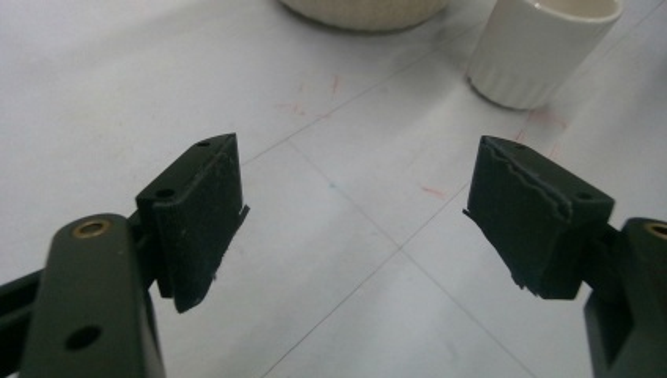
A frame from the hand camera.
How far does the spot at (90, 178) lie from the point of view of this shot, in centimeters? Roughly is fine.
18
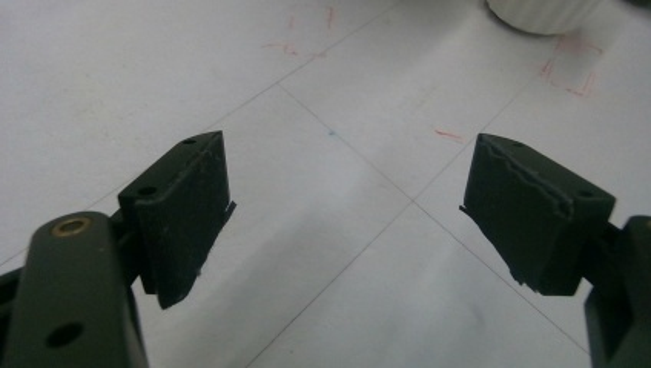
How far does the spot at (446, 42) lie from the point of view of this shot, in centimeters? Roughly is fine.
20
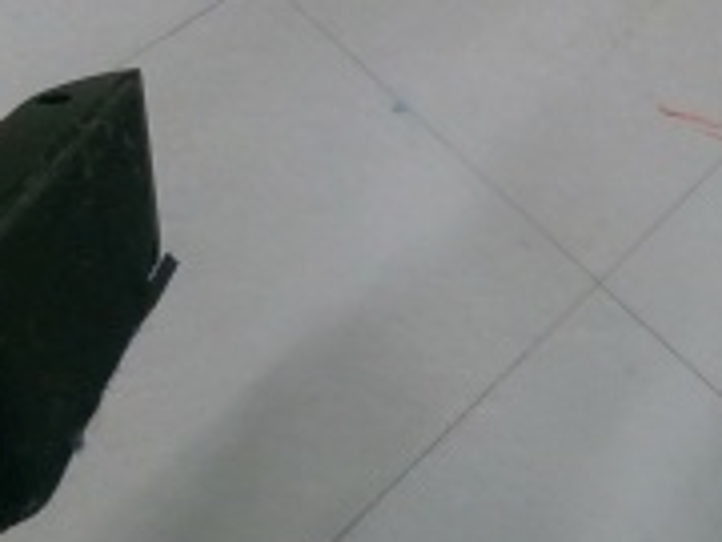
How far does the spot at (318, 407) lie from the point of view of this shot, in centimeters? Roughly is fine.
14
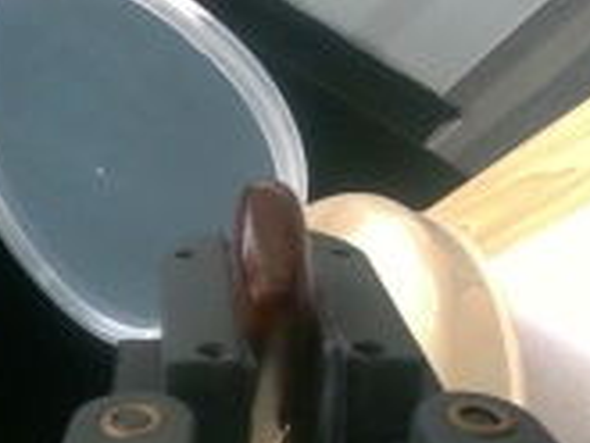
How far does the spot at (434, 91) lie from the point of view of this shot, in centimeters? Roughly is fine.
208
